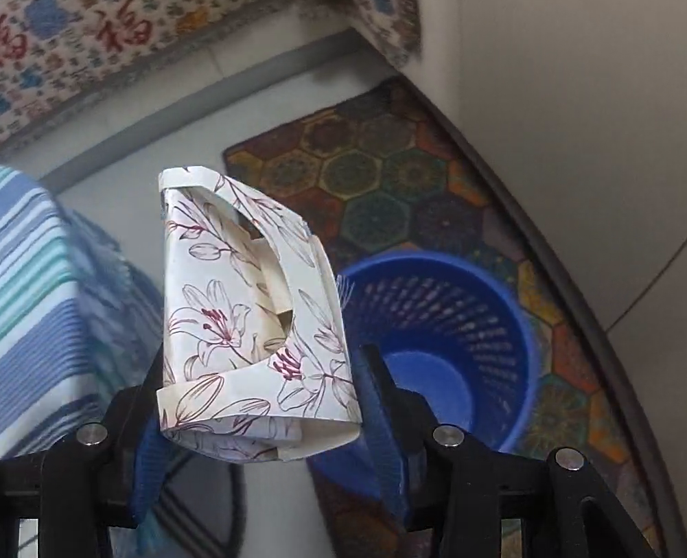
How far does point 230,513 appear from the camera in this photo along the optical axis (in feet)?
1.776

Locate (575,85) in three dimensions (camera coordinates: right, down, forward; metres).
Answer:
(0.252, -0.190, 0.360)

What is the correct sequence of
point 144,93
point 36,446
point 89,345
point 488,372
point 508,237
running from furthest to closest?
1. point 144,93
2. point 508,237
3. point 488,372
4. point 89,345
5. point 36,446

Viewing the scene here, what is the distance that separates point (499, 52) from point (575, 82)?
13.4 cm

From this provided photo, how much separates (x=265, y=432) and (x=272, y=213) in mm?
61

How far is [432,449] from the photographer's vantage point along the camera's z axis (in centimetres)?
7.3

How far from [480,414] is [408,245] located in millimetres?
314

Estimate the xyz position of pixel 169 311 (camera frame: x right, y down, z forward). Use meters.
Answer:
(-0.038, 0.008, 0.088)

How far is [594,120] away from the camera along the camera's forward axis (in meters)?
0.362

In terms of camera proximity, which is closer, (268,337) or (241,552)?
(268,337)

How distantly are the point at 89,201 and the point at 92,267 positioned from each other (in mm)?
729

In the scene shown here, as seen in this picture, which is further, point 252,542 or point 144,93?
point 144,93

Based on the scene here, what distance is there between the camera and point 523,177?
0.560 meters

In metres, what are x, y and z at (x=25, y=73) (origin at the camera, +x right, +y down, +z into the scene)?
(-0.639, -0.422, 0.609)

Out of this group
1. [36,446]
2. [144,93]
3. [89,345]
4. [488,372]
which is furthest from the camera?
[144,93]

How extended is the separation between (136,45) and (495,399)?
891mm

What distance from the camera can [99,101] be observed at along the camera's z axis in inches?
30.40

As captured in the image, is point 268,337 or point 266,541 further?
point 266,541

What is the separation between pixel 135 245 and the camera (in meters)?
0.812

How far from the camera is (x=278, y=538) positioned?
21.28 inches

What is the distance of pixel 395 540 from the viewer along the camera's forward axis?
51.5cm

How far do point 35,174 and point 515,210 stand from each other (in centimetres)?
108.7

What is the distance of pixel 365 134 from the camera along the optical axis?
0.854 metres
